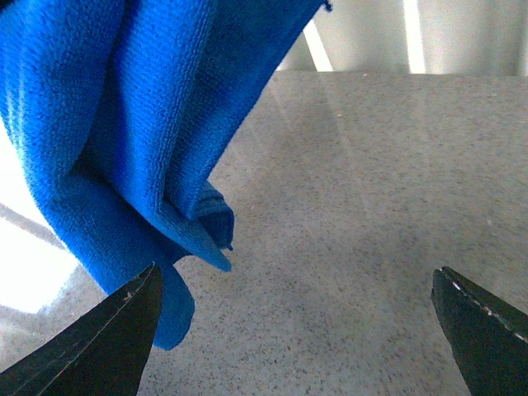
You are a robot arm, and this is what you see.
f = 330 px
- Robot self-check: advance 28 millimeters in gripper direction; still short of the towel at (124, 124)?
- yes
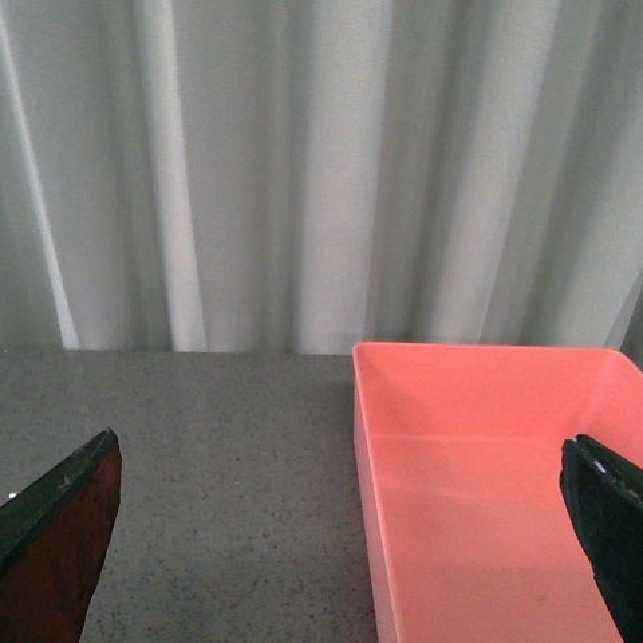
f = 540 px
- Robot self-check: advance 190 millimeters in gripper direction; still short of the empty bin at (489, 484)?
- yes
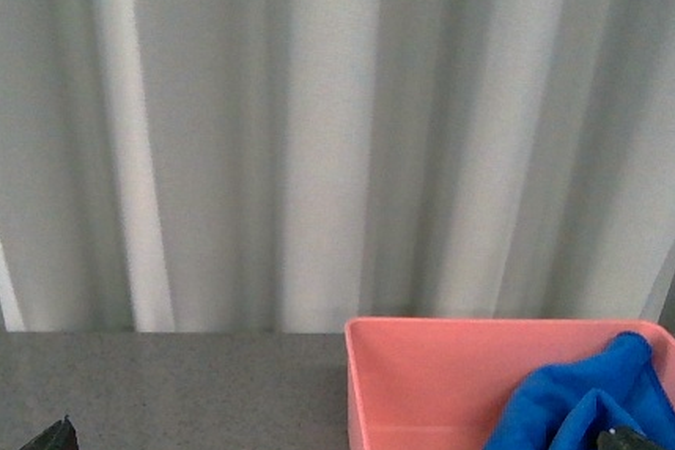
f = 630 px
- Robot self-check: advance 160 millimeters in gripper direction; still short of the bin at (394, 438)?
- yes
